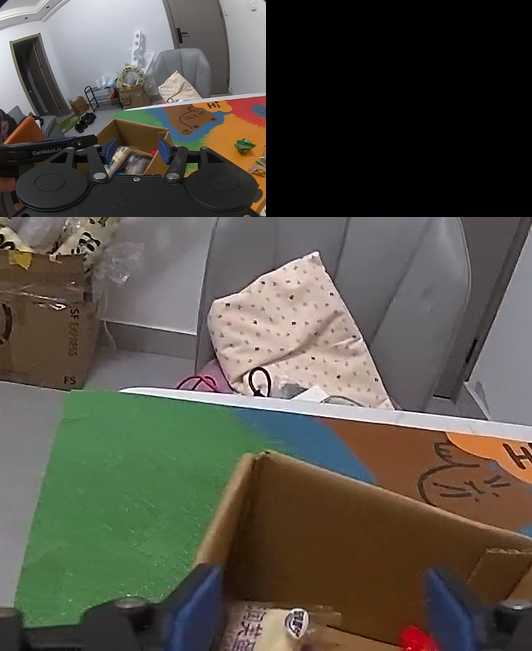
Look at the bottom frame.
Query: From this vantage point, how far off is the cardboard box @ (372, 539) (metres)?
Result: 0.288
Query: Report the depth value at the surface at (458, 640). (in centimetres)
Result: 10.8
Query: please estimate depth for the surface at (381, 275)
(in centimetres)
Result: 105.5
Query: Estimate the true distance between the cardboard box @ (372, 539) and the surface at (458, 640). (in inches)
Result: 7.1
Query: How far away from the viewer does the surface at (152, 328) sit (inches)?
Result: 78.2
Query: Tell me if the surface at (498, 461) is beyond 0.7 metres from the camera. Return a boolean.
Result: False
